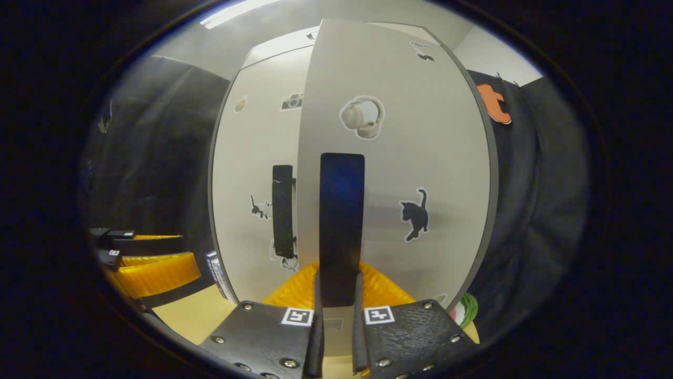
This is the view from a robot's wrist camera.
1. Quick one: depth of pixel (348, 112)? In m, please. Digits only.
0.141
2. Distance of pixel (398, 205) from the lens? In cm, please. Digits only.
14.7
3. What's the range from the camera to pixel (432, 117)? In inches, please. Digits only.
5.6
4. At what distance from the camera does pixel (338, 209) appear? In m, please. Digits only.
0.111
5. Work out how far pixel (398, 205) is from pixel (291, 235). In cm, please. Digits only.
15.2
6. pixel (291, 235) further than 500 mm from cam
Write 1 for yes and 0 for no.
0
